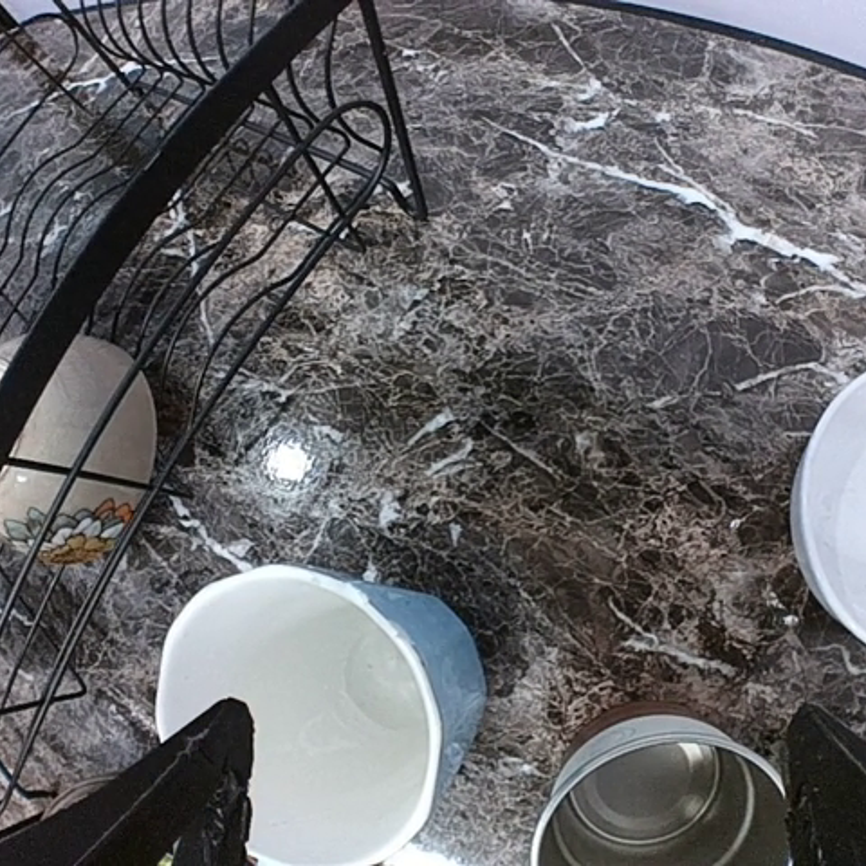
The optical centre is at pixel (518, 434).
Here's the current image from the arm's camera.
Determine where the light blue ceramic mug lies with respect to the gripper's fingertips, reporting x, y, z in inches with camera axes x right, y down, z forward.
[-2.5, 1.9, 5.5]

